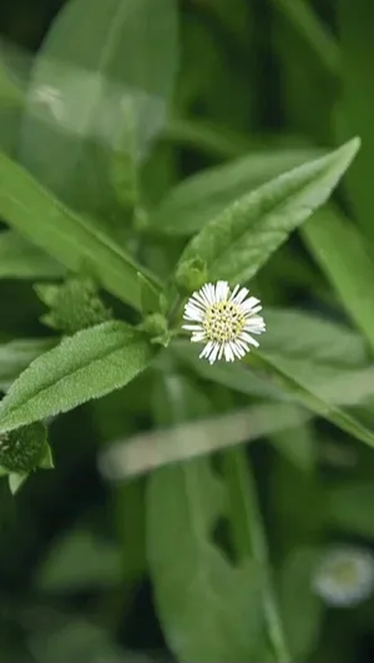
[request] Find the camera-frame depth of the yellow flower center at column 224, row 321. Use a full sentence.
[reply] Along the camera's viewing axis, the yellow flower center at column 224, row 321 is 18.1cm out.
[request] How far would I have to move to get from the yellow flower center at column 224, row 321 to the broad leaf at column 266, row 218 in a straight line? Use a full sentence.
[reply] From the yellow flower center at column 224, row 321 to the broad leaf at column 266, row 218 it is 1.3cm.
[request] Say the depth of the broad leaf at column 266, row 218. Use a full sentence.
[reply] The broad leaf at column 266, row 218 has a depth from the camera of 18.6cm.
